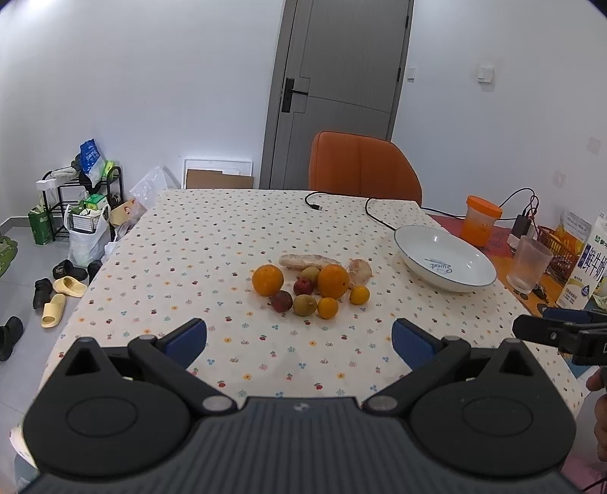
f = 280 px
A shout from the camera bounces off each object. Which of the orange-lidded cup at [483, 213] or the small brown-green round fruit at [304, 304] sends its echo back slower?
The orange-lidded cup
Once the picture is given a quarter turn to the left, is the orange-lidded cup at [483, 213] positioned lower or higher than the orange fruit at [268, 278]?
Higher
Wiping the photo from its left edge toward its right edge, which gets reached sooner, the orange-lidded cup at [483, 213] or the small brown-green round fruit at [304, 304]?
The small brown-green round fruit
